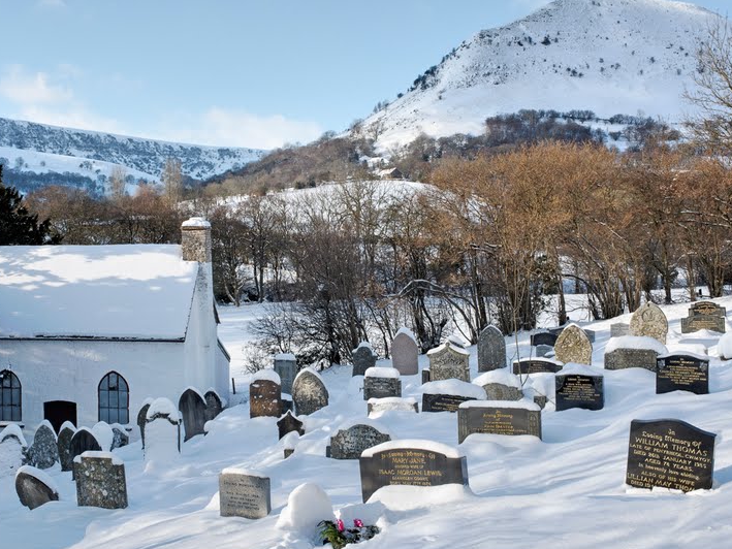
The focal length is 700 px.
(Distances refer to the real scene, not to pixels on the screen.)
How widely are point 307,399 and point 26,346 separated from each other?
398 inches

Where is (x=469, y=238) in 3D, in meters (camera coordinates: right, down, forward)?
(3.89, -1.35, 26.69)

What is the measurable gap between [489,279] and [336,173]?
36.3 metres

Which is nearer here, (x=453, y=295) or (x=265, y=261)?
(x=453, y=295)

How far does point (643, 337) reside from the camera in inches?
572

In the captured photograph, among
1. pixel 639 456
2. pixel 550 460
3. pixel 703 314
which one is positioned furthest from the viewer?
pixel 703 314

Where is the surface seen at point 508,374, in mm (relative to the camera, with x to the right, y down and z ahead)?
(2489, 1739, 12440)

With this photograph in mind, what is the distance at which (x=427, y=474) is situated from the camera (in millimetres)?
7188

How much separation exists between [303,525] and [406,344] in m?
12.0

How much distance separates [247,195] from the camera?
66078mm

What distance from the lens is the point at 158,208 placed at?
57871 millimetres

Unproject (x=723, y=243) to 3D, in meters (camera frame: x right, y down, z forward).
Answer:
(15.06, -1.34, 30.10)

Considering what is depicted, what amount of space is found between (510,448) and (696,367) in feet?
13.8

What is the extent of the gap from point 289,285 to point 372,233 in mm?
4496

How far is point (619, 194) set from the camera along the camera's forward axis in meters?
29.3

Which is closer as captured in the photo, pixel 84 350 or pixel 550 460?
pixel 550 460

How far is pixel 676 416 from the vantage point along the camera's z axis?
9420mm

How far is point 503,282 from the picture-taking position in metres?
26.7

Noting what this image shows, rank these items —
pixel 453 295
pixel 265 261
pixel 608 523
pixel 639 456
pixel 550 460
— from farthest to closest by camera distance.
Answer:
1. pixel 265 261
2. pixel 453 295
3. pixel 550 460
4. pixel 639 456
5. pixel 608 523

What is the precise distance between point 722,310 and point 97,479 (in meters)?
15.8

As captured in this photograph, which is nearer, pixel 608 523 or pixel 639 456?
pixel 608 523

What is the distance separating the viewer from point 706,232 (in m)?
29.7

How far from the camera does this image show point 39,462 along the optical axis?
14.3 metres
